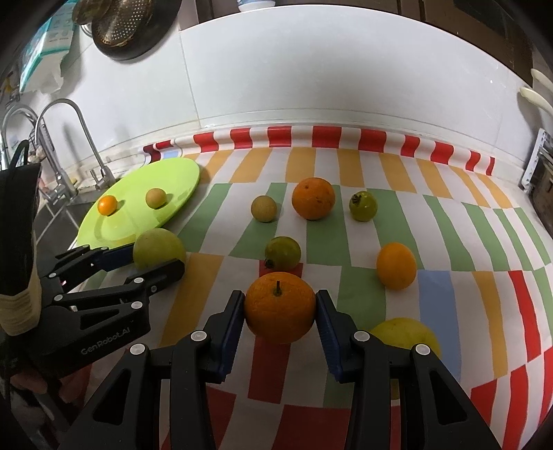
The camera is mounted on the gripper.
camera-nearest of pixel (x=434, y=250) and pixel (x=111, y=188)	Pixel (x=434, y=250)
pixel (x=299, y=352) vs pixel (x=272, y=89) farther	Pixel (x=272, y=89)
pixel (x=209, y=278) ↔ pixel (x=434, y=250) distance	21.2 centimetres
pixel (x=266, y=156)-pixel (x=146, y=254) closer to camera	Pixel (x=146, y=254)
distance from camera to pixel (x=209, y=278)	17.3 centimetres
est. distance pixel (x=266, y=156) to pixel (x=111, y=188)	29.0 centimetres
